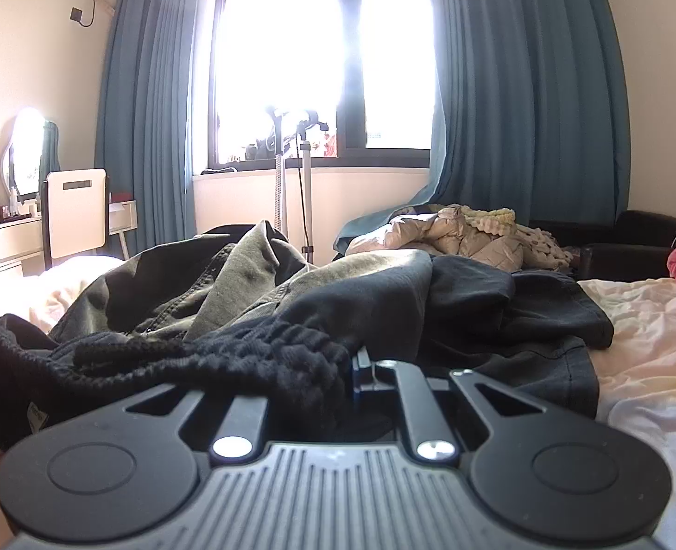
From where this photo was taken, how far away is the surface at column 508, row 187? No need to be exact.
147 centimeters
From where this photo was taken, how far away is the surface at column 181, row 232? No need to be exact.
167 centimeters
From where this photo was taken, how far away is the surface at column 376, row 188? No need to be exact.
163 centimeters
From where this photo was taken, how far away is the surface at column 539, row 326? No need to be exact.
35 centimeters
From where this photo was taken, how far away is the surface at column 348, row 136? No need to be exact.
171 centimeters
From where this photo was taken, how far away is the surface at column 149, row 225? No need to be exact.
172 centimeters
